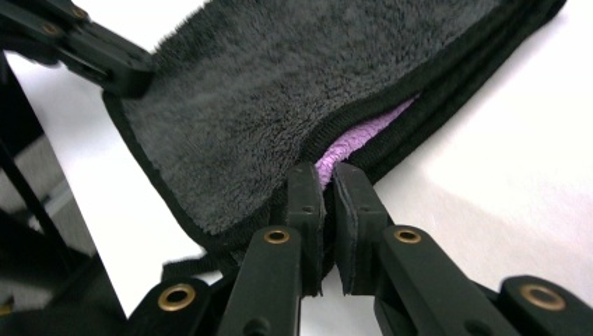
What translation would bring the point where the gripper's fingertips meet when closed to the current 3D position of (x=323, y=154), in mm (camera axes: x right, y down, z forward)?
(2, -12, 6)

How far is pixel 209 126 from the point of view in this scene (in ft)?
0.522

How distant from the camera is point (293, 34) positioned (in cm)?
16.5

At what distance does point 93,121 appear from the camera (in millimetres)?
216

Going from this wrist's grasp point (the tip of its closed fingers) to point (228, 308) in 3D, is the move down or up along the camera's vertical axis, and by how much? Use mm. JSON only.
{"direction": "down", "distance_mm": 17}

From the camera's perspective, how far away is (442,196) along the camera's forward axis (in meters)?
0.124

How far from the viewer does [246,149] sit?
5.40 inches

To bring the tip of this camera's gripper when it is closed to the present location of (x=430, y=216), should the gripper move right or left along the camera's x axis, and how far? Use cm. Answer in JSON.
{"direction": "right", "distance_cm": 4.5}

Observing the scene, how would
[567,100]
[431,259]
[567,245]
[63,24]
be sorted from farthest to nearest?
1. [63,24]
2. [567,100]
3. [567,245]
4. [431,259]

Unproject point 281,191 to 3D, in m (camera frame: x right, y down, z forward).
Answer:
(-0.005, 0.009, 0.116)

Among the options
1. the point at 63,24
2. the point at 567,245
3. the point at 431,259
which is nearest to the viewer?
the point at 431,259

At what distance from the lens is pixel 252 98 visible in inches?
6.07

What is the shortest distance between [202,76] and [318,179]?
118 mm

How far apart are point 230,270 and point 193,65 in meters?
0.127

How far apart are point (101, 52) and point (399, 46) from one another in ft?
0.491

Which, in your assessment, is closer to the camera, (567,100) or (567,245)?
(567,245)

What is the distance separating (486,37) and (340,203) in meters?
0.087

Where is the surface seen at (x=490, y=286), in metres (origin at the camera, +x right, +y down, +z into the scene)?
(0.068, 0.042, 0.106)

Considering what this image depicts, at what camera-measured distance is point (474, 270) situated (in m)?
0.109

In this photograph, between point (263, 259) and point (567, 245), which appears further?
point (567, 245)

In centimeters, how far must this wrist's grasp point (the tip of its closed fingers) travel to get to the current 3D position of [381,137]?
2.9

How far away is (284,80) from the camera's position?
0.496ft

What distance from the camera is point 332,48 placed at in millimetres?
147

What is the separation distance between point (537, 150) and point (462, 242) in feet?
0.162

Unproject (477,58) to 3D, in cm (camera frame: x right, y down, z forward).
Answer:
(6.9, -4.1, 11.4)

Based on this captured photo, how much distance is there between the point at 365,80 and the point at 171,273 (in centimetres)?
11.5

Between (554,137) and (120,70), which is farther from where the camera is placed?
(120,70)
